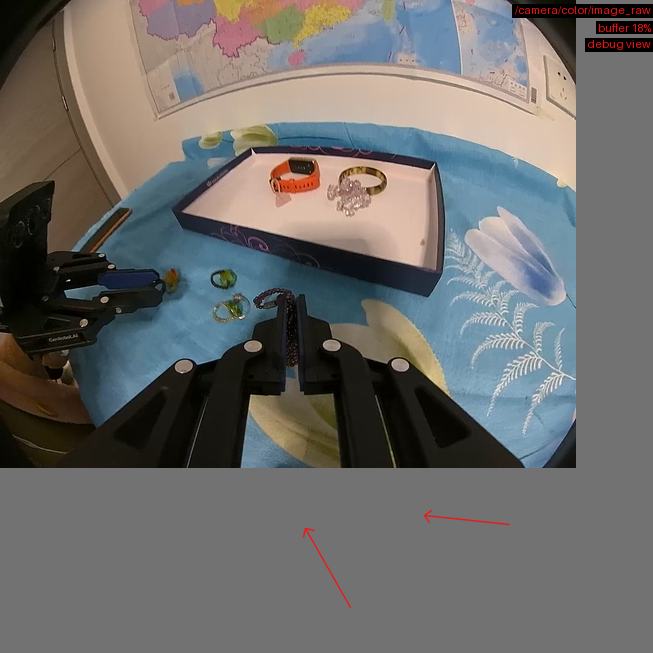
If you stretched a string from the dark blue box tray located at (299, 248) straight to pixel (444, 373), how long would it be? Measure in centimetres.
Straight line: 14.7 cm.
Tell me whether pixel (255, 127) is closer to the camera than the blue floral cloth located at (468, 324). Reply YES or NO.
NO
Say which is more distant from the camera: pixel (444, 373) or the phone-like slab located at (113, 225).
I think the phone-like slab located at (113, 225).
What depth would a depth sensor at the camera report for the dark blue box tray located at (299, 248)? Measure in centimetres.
That's 18.0 cm.
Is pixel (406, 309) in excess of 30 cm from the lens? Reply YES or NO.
NO
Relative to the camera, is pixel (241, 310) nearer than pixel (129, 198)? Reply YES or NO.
YES
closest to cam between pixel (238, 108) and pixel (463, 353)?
The closer one is pixel (463, 353).
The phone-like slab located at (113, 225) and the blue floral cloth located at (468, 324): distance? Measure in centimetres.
I get 53.5 cm.
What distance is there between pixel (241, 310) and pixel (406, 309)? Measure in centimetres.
It's about 12.9 cm.
